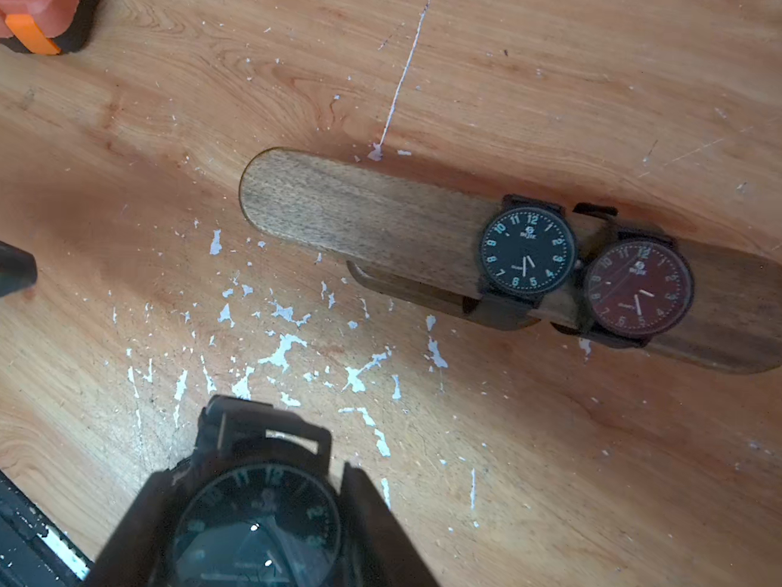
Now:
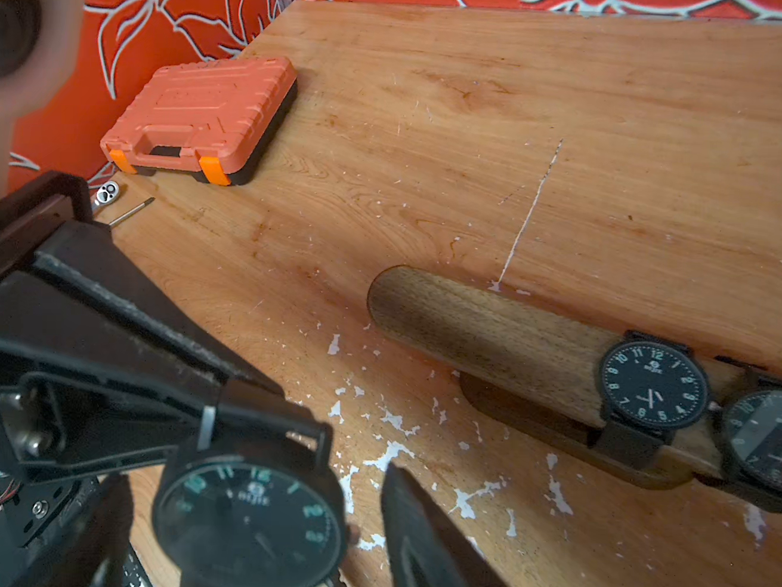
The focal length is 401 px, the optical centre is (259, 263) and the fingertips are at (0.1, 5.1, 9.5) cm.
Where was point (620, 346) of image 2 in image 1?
[499, 215]
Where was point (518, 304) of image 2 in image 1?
[400, 180]
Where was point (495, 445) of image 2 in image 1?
[381, 318]
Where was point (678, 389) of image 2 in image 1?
[549, 253]
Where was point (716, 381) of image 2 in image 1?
[581, 238]
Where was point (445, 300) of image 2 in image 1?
[325, 186]
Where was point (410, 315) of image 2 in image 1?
[288, 209]
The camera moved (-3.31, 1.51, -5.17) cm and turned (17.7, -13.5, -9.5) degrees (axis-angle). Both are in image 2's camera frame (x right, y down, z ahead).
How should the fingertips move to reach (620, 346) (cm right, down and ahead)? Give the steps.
Same point in image 1: (499, 215)
Lens distortion: small, but non-square pixels can throw off triangulation
Estimated depth ≈ 20.2 cm
Right of the camera ≈ 18.2 cm
Down from the camera ≈ 3.9 cm
Offset = (right, down, depth) − fingertips = (18.2, 3.9, 20.2) − (0.1, 5.1, 9.5) = (18.1, -1.2, 10.7) cm
If I closed now, would that point be between the fingertips? no
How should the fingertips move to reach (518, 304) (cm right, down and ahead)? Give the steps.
Same point in image 1: (400, 180)
Lens distortion: small, but non-square pixels can throw off triangulation
Estimated depth ≈ 23.8 cm
Right of the camera = (x − centre x) × depth / focal length = (518 − 259) × 23.8 / 401 = 15.4 cm
Down from the camera = (y − centre y) × depth / focal length = (304 − 263) × 23.8 / 401 = 2.4 cm
Offset = (right, down, depth) − fingertips = (15.4, 2.4, 23.8) − (0.1, 5.1, 9.5) = (15.3, -2.7, 14.3) cm
If I closed now, would that point be between the fingertips? no
